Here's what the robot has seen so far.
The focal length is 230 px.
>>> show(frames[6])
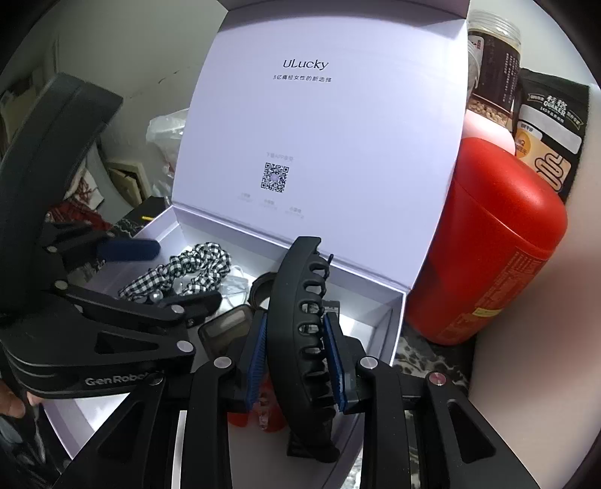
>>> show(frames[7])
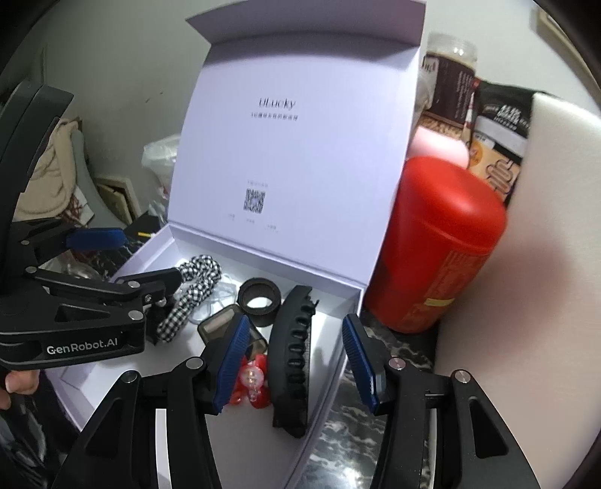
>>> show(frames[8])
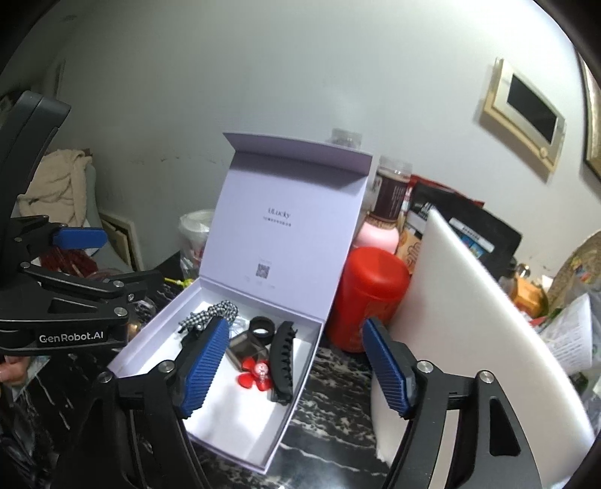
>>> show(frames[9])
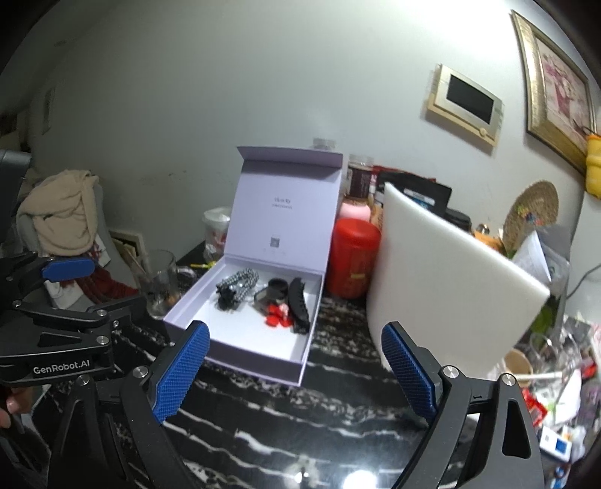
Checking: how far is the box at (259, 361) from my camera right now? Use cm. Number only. 29.1
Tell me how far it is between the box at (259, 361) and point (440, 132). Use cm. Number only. 67.2
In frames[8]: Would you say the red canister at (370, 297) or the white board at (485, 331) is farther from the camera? red canister
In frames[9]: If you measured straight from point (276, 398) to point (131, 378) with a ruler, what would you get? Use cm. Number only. 26.8
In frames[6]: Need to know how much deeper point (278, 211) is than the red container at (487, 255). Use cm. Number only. 6.2
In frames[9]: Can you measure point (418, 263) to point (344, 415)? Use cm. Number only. 23.1
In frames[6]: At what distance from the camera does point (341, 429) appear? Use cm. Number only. 11.5
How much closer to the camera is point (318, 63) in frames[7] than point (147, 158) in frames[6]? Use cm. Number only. 46.0
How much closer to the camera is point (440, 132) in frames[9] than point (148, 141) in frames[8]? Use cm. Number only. 10.6
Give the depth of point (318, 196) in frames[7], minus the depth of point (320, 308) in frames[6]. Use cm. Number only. 6.0
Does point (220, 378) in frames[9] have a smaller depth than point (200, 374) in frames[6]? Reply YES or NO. NO
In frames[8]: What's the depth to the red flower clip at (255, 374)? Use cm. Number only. 27.2
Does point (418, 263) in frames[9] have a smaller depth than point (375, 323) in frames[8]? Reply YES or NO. NO
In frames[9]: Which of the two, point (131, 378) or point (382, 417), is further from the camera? point (382, 417)
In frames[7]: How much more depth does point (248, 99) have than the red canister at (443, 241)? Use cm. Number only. 4.3
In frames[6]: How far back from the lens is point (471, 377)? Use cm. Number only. 14.1
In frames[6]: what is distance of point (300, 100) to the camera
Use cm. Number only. 13.3
